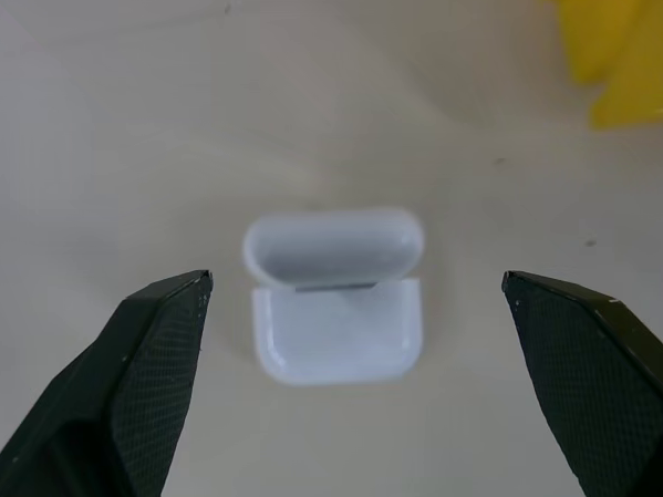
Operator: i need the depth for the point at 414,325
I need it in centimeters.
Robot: Looks like 12.7 cm.
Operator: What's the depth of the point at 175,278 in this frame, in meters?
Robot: Maybe 0.091 m.
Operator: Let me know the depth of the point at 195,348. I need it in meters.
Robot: The depth is 0.092 m.
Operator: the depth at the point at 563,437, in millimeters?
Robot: 77 mm.
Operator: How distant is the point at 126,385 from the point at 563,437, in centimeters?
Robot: Close to 7.4 cm.
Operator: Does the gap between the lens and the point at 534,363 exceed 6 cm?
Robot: Yes.
